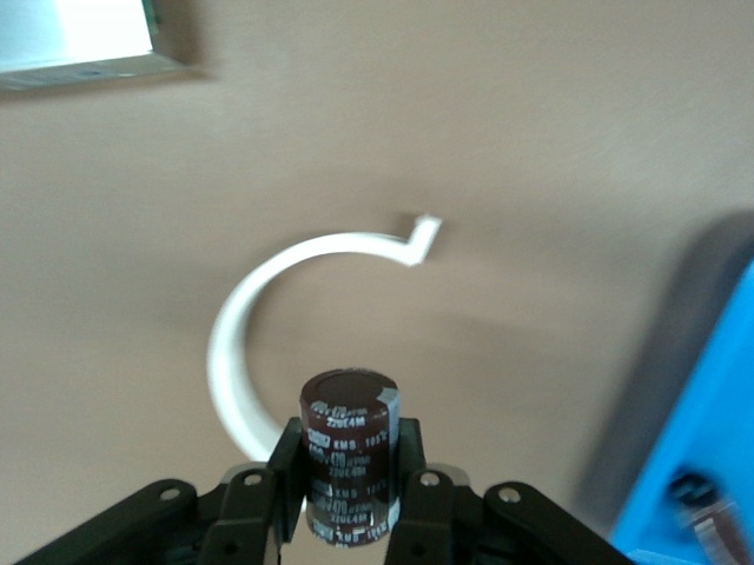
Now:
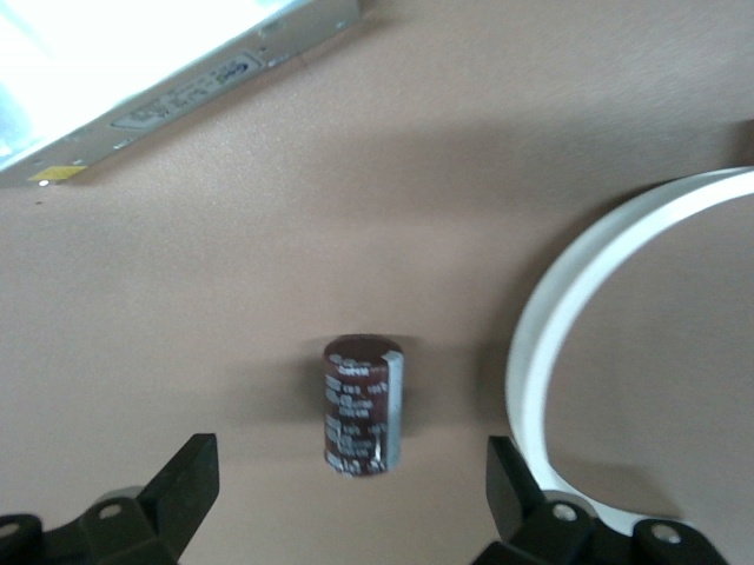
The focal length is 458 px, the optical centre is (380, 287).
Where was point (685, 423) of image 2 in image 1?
hidden
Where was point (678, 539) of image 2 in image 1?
on the gripper
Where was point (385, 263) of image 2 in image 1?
[171, 222]
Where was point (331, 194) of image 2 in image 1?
[147, 167]
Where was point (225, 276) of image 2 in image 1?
[67, 195]
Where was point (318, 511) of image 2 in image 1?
[92, 374]
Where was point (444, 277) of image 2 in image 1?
[206, 244]
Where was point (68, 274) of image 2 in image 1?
out of view
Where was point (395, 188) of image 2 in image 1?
[187, 178]
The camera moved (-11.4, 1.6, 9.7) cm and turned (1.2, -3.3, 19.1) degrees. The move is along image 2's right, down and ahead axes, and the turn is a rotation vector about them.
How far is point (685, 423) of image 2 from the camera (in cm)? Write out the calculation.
Same point in image 1: hidden, so can't triangulate
Depth by eye ≈ 19.1 cm
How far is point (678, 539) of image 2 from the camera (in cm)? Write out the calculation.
Same point in image 1: it moves with the camera, so can't triangulate
Depth by eye ≈ 9.3 cm
